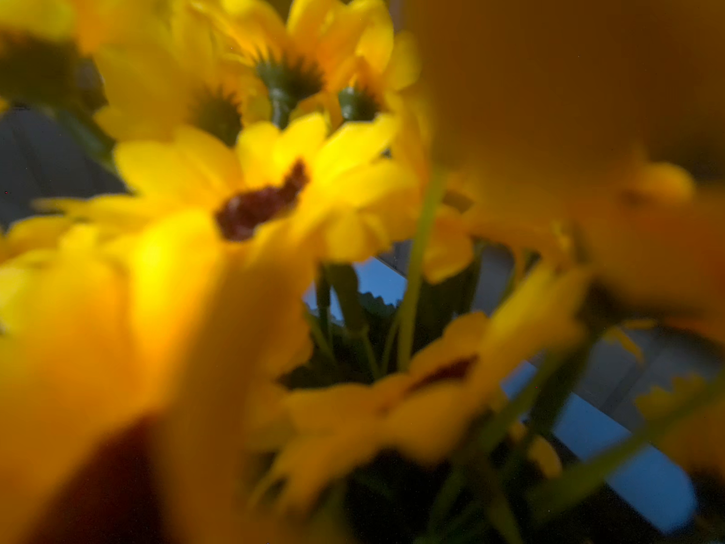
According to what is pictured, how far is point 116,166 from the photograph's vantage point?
0.235ft

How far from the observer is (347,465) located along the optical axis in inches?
2.55

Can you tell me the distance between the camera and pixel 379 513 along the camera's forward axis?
6.8 centimetres

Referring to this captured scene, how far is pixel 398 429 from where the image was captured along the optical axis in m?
0.07

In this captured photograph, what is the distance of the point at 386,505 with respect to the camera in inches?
2.65

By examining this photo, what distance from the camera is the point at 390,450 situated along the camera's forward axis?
65mm

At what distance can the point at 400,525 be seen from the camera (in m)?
0.06
